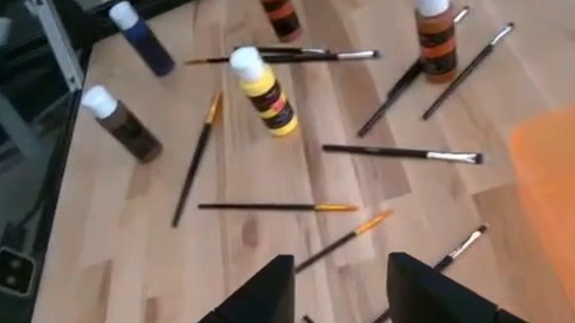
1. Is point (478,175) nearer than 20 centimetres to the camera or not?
No.
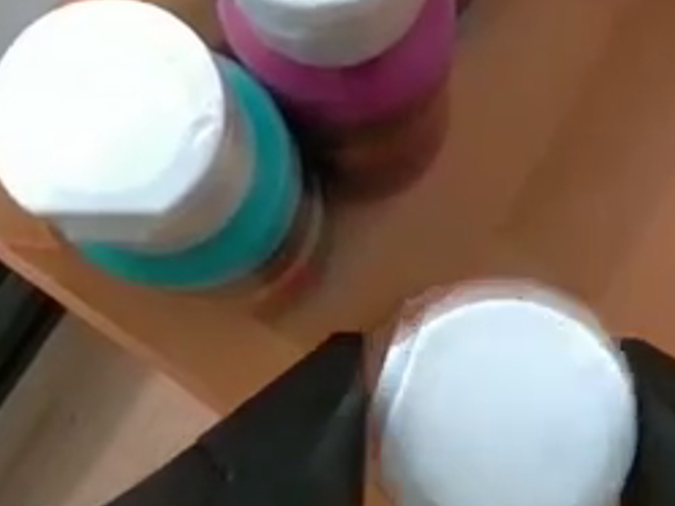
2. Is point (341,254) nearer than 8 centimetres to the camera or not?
No.
